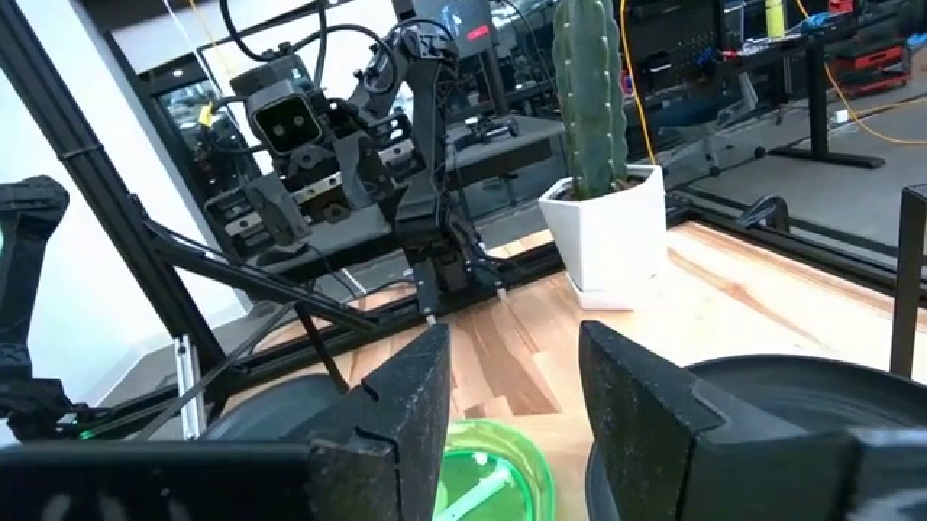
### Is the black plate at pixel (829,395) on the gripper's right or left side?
That's right.

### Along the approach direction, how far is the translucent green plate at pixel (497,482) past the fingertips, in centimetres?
Still 15.1 centimetres.

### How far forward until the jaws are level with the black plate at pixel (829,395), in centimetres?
Roughly 13.9 centimetres ahead of the tips.

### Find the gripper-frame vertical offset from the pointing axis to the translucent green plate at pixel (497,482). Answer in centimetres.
Go 20.1 centimetres down.

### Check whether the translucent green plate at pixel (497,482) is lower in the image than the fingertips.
Yes.

